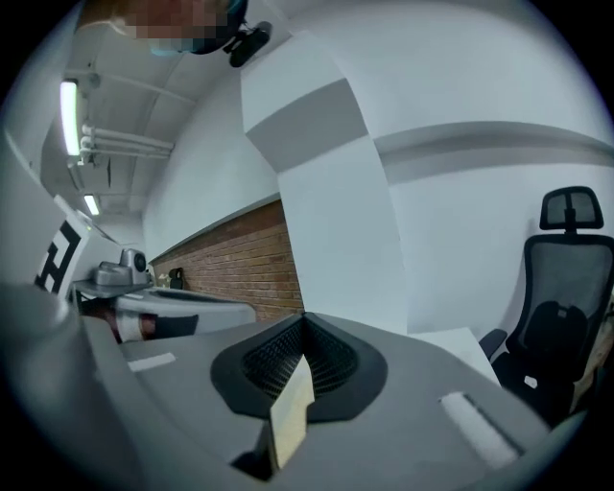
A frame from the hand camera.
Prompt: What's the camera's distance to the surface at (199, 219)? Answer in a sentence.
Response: From the lens, the surface at (199, 219) is about 107.4 cm away.

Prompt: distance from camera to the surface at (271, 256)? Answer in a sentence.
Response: The distance from the camera to the surface at (271, 256) comes out to 92.1 cm.

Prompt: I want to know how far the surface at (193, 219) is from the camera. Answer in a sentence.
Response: In camera coordinates, the surface at (193, 219) has a depth of 112.7 cm.

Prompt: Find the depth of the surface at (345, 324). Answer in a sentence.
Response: The range from the camera to the surface at (345, 324) is 8.8 cm.

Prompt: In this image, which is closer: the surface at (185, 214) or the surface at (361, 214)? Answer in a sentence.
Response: Looking at the surface at (185, 214) and the surface at (361, 214), what sits nearer the lens is the surface at (361, 214).

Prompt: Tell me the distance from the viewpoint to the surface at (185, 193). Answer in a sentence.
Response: Along the camera's viewing axis, the surface at (185, 193) is 118.6 cm out.

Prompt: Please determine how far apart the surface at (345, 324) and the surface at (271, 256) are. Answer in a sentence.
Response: A straight line from the surface at (345, 324) to the surface at (271, 256) would be 86.7 cm long.

